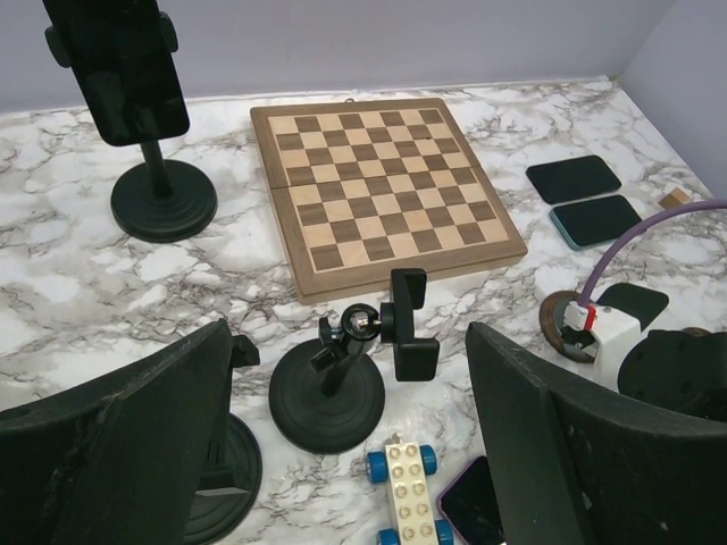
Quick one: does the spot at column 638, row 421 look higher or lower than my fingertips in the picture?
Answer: lower
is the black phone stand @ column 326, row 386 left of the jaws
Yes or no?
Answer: yes
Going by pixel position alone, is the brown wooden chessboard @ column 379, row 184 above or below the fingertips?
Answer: above
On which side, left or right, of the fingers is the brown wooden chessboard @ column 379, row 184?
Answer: right
